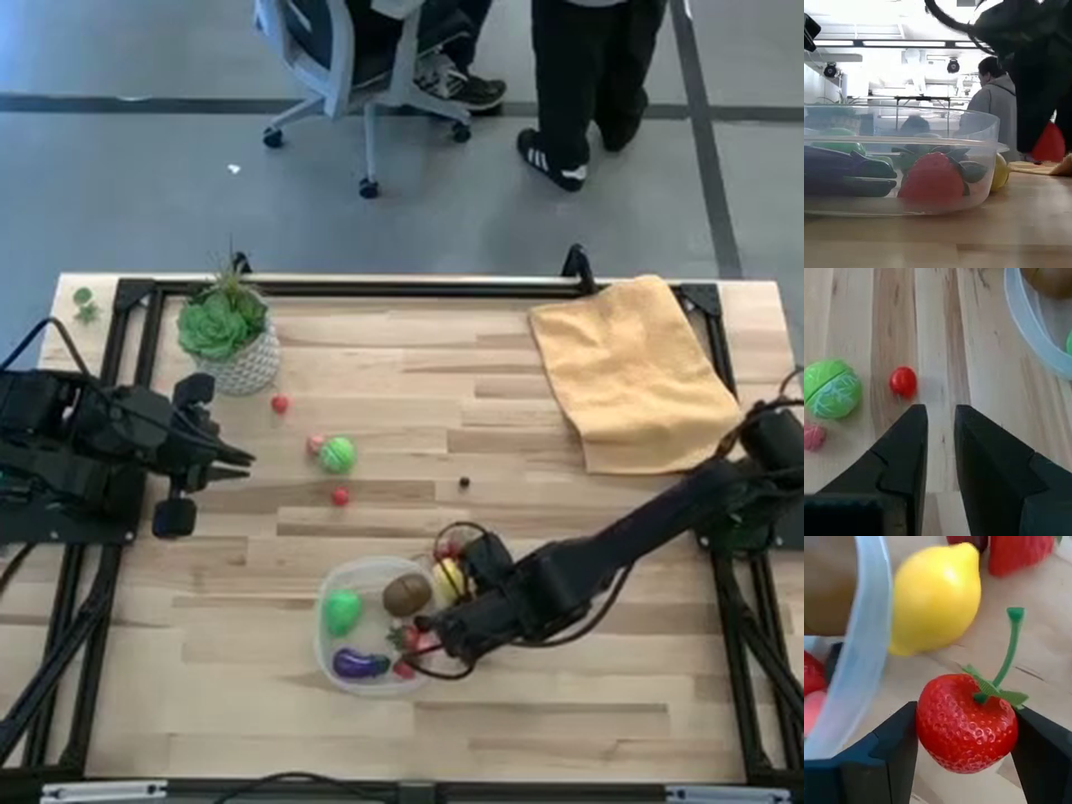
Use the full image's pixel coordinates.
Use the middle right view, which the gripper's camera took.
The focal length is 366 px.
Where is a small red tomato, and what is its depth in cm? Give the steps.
Position in the image: (902, 381)
Edge pixels: (903, 366), (903, 398)
Size in pixels = 398 − 366 = 32 px
True size ≈ 2.7 cm
Distance from the camera = focal length × true size ÷ size in pixels = 366 × 2.7 ÷ 32 = 30.9 cm
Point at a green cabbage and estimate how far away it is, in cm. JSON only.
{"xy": [828, 389], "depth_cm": 29.1}
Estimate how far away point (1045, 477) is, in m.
0.065
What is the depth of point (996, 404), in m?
0.310
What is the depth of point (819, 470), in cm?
29.7
